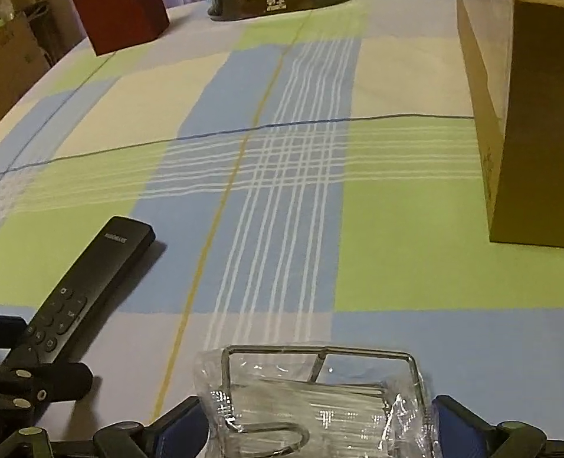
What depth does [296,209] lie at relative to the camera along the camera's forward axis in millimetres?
258

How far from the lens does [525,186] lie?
181mm

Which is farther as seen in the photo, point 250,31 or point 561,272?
point 250,31

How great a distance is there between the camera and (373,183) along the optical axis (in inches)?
10.29

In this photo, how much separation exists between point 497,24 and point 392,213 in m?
0.117

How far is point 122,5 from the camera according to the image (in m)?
0.538

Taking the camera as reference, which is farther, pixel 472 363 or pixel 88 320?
pixel 88 320

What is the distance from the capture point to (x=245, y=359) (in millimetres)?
133

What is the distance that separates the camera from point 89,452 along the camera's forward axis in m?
0.074

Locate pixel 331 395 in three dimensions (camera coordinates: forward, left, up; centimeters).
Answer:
(11.9, -1.4, -4.7)

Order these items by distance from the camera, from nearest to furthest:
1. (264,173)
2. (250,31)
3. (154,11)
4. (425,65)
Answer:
1. (264,173)
2. (425,65)
3. (250,31)
4. (154,11)

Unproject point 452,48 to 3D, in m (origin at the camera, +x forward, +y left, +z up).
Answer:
(0.388, -0.162, 0.184)

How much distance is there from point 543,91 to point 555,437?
13.7 cm

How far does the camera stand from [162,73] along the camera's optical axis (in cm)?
47.2

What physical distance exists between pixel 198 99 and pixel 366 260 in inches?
10.07

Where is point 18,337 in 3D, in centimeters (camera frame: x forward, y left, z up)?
(21.0, 14.8, -5.4)

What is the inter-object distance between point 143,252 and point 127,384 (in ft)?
0.262

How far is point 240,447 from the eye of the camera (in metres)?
0.112

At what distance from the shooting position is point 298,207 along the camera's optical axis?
259 millimetres

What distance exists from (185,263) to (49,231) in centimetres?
13.8

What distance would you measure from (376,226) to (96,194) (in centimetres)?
21.5

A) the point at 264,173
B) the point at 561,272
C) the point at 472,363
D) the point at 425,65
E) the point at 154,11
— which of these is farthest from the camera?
the point at 154,11

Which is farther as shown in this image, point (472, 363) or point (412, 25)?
point (412, 25)
